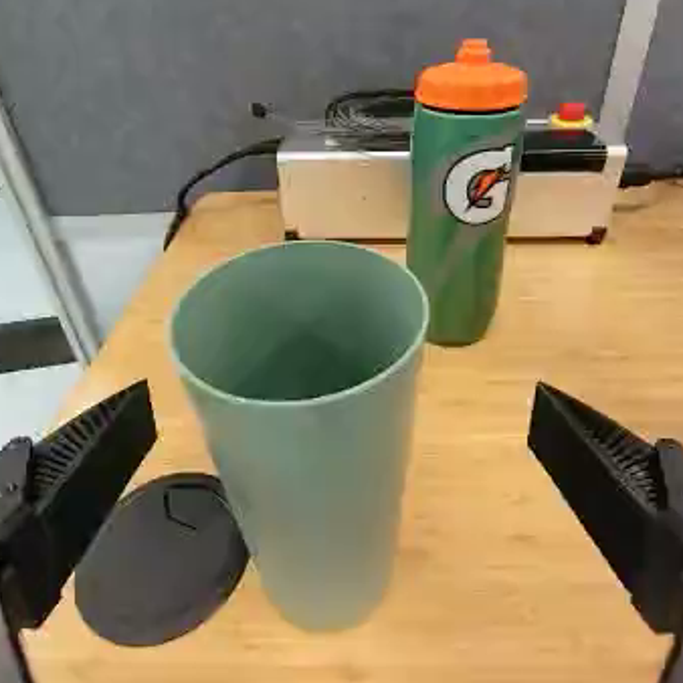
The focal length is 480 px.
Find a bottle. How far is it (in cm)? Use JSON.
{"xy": [467, 152], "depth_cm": 29.8}
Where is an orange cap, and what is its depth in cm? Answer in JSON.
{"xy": [471, 83], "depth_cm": 28.4}
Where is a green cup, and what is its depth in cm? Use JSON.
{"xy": [300, 334], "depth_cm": 21.6}
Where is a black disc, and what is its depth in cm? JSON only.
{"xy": [166, 558], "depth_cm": 25.4}
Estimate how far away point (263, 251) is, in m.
0.195
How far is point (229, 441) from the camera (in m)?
0.146
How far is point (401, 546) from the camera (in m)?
0.256
